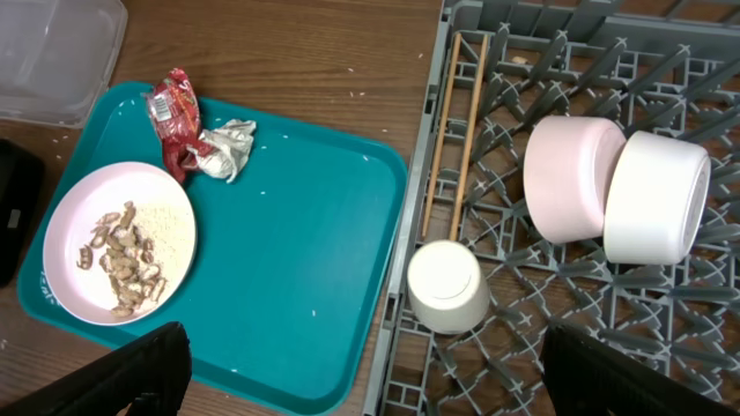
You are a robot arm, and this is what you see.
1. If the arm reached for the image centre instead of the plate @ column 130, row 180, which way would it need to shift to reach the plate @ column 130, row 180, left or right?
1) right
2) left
2
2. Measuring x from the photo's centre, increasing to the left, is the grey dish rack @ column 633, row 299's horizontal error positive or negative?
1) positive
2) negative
2
